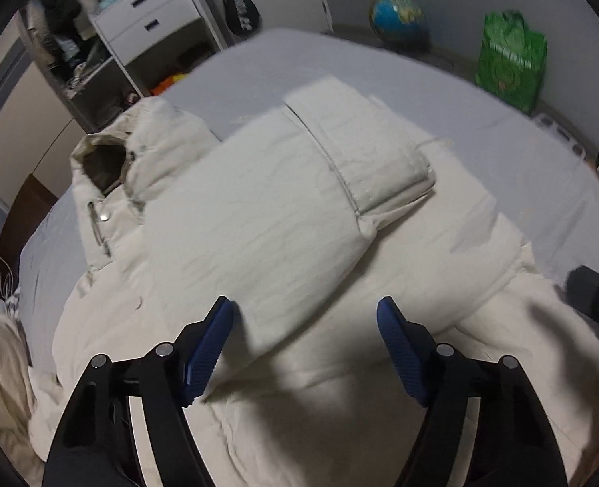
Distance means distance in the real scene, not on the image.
| distance from pixel (334, 384) to pixel (405, 171) | 4.9 inches |
| depth reading for pixel (334, 384) | 5.0 inches |
| pixel (484, 282) camera range | 4.6 inches |
| range to pixel (393, 332) | 3.5 inches |
| dist pixel (484, 282) to pixel (382, 56) | 17.6 inches |
| pixel (324, 327) distance to camera | 5.2 inches |
| distance camera to pixel (382, 56) | 13.8 inches |
